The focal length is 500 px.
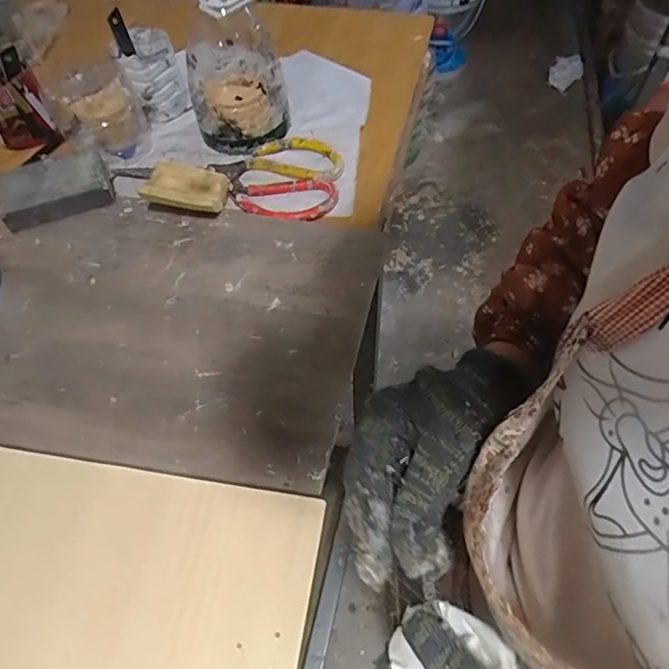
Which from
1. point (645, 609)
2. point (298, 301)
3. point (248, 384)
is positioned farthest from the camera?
point (298, 301)

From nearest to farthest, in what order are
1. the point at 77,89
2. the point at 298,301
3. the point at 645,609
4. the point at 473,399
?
the point at 645,609
the point at 473,399
the point at 298,301
the point at 77,89

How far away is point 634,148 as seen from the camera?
0.303 meters

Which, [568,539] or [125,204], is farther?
[125,204]

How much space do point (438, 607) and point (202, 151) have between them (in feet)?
1.600

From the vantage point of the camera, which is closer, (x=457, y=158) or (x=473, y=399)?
(x=473, y=399)

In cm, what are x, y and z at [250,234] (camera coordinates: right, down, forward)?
(-7.8, -9.3, 46.9)

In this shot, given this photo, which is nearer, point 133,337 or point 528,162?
point 133,337

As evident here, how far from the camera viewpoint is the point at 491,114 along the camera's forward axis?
1.858 meters

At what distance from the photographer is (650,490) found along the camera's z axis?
18.5cm

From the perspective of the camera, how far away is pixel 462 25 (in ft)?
5.784

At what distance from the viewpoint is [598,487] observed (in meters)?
0.206

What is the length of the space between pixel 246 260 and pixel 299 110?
23.2 centimetres

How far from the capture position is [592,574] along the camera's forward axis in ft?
0.849

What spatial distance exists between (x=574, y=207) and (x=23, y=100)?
541mm

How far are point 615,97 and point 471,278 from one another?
87.7 centimetres

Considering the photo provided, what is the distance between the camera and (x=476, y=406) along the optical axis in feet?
0.875

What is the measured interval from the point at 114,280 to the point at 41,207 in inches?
4.32

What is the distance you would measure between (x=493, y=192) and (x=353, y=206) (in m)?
1.393

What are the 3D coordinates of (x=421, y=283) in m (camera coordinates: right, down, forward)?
(0.264, -0.154, 1.522)

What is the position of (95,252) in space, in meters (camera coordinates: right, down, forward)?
(-0.216, -0.074, 0.455)

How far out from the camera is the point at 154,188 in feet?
1.501

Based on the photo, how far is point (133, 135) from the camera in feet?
1.794
